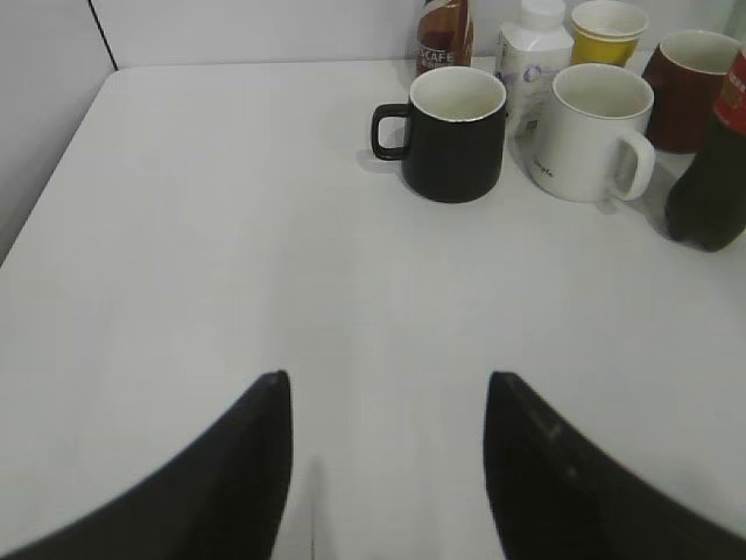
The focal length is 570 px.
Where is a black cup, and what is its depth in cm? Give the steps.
Location: (451, 133)
Edges: (432, 201), (442, 67)
Apparent size = sqrt((442 - 432)**2 + (201 - 67)**2) = 134 px
True size ~ 11.7 cm
Distance = focal length * true size / apparent size = 570 * 11.7 / 134 = 49.8 cm
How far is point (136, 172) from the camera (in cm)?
54.2
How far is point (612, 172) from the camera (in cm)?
47.0
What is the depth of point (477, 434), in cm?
35.7
